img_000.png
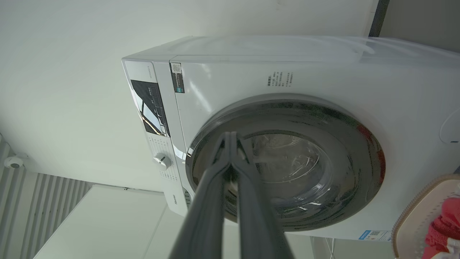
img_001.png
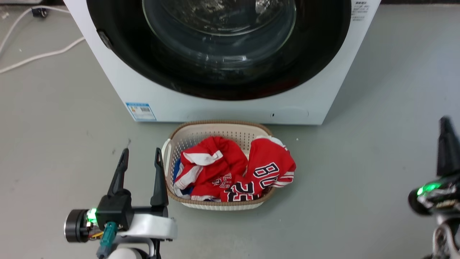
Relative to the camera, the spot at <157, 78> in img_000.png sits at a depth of 392 mm.
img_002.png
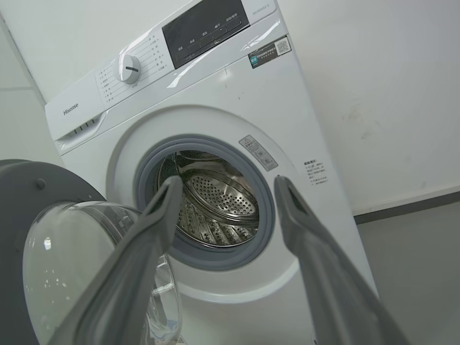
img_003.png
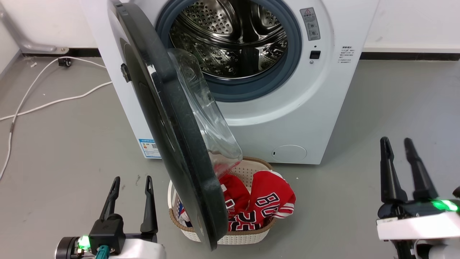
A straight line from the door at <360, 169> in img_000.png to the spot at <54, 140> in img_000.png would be 2042 mm long.
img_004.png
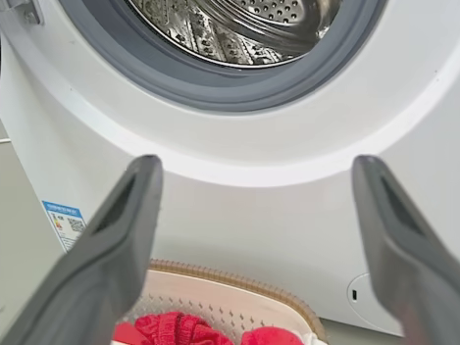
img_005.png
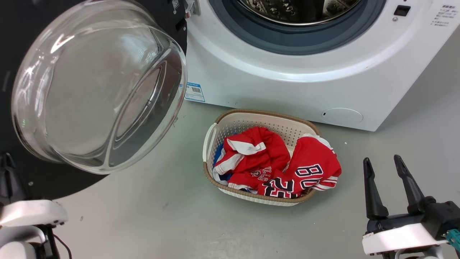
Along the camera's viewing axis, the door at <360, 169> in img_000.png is 394 mm out.
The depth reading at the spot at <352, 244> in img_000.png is 877 mm.
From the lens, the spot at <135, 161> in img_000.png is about 1431 mm away.
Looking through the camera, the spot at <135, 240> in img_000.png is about 1212 mm away.
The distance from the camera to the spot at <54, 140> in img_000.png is 1437 mm.
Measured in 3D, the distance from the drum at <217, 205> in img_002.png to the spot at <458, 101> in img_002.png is 949 mm.
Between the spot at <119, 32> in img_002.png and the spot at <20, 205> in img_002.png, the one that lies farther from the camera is the spot at <119, 32> in img_002.png.
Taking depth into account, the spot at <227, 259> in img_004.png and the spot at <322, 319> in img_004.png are 159 mm apart.
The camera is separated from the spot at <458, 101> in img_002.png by 811 mm.
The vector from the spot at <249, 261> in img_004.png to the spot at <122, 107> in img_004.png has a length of 238 mm.
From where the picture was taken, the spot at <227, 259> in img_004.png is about 612 mm away.
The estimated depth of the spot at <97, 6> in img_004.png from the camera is 506 mm.
